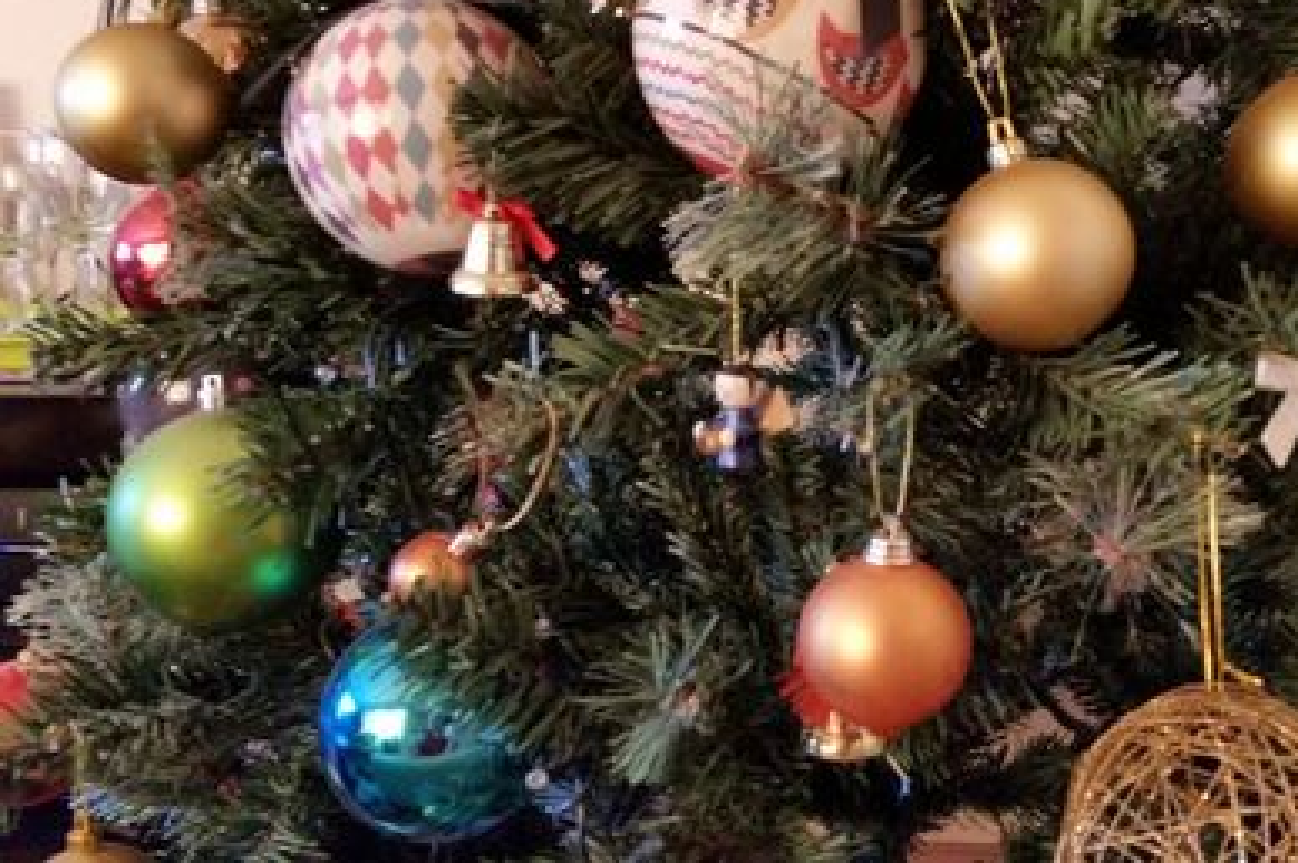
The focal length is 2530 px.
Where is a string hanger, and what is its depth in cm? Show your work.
Pixel: (1212, 573)
Opposite edges: (1199, 429), (1219, 684)
Size in the image = sqrt((1219 - 1199)**2 + (684 - 429)**2) = 256 px
Actual size ~ 7.5 cm
Distance from the camera = focal length * actual size / size in the image = 2530 * 7.5 / 256 = 74.1 cm
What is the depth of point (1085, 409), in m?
0.759
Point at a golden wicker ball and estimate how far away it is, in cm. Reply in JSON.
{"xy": [1219, 787], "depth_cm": 74.3}
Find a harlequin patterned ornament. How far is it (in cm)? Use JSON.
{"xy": [393, 125], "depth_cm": 80.3}
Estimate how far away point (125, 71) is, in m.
0.867
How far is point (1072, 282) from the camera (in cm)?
73.6
